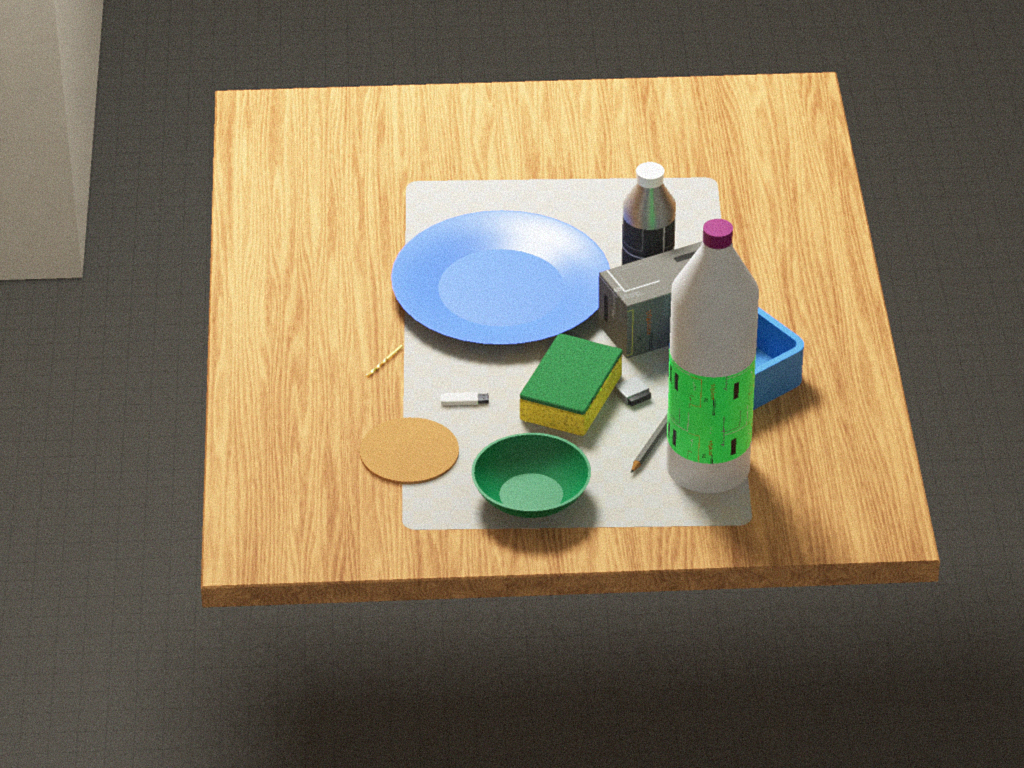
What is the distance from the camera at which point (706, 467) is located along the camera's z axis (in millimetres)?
3634

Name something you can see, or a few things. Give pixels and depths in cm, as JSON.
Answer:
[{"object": "plug", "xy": [632, 391], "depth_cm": 376.6}, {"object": "bowl", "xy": [531, 474], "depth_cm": 367.4}]

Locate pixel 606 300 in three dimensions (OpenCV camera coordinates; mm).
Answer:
(103, -91, 3832)

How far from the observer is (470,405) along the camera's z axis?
3768 millimetres

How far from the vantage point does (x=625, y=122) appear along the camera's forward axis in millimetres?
4175

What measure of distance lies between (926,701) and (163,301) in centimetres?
132.8

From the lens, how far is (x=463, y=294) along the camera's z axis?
391.1 centimetres

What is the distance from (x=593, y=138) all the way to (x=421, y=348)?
1.446 ft

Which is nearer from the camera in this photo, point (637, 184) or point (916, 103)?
point (637, 184)

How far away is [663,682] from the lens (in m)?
4.509

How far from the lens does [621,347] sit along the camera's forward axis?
12.568 ft

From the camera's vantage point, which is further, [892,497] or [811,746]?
[811,746]

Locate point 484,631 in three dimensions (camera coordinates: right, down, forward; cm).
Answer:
(-3.6, 32.2, 458.3)

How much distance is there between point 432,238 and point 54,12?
1110 mm

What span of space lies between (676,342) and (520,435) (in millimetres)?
218

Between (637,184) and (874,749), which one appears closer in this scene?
(637,184)

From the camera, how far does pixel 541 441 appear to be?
3.676 metres

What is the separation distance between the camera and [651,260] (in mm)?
3844
